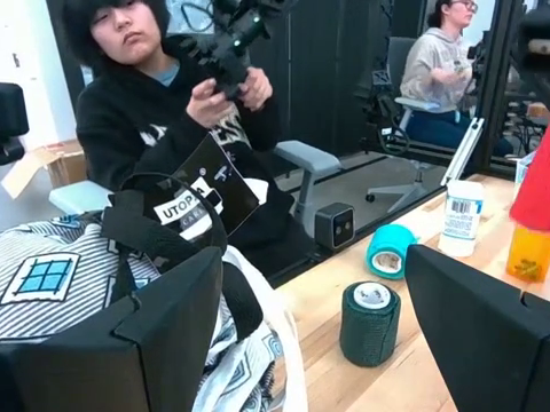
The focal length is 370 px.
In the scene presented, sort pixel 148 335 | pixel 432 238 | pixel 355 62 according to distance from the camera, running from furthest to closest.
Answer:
pixel 355 62 > pixel 432 238 > pixel 148 335

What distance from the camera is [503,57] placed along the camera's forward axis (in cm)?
63.0

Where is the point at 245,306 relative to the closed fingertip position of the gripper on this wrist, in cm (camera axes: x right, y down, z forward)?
(-2.7, 2.7, 5.9)

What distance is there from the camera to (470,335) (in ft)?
0.246

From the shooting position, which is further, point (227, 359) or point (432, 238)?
point (432, 238)

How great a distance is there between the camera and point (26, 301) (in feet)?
0.410

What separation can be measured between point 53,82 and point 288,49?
1611mm

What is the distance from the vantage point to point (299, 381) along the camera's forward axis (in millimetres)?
195

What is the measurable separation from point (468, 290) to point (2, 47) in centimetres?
266.4

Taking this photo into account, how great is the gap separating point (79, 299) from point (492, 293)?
0.414 ft

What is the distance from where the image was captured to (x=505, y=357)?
0.212ft

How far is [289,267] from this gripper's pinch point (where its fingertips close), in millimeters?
323

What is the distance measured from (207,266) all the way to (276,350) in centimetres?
11.9

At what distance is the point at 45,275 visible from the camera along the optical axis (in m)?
0.132

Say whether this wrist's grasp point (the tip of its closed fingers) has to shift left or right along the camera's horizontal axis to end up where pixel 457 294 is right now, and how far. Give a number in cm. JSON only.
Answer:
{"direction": "right", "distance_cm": 2.5}

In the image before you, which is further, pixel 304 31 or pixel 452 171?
pixel 304 31

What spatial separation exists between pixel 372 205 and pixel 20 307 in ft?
8.480

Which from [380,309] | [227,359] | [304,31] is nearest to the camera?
[227,359]

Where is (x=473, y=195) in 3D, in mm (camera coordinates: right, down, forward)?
(236, -13, 430)

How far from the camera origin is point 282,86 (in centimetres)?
290.2

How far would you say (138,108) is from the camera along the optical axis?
66.0 cm

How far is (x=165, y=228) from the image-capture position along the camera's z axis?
16.2 centimetres

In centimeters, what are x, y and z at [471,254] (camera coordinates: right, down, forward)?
(24.3, 6.0, 44.9)

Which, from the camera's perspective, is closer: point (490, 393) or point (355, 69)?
point (490, 393)

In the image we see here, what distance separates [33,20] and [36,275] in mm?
2541

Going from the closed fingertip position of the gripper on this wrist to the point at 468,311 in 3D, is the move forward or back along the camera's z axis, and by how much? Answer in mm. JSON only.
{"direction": "back", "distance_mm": 33}

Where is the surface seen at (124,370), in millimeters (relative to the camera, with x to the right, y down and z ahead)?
(-22, 24, 55)
